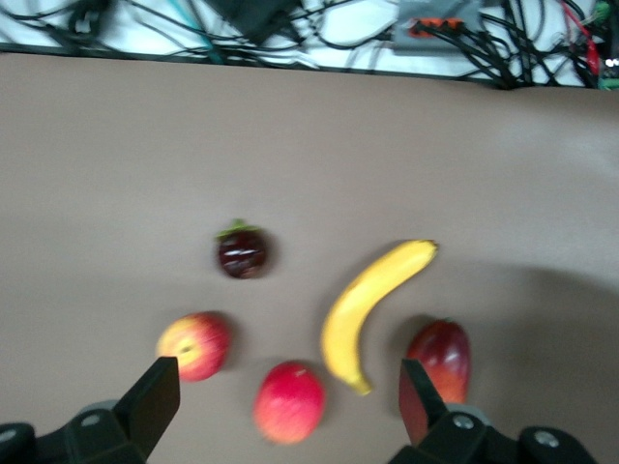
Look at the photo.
L/R of the banana w.r.t. gripper ... Right
the red-and-yellow apple left-right relation to gripper ... Left
the red-and-yellow apple depth value ... 39.9 cm
end effector to the banana axial ... 24.2 cm
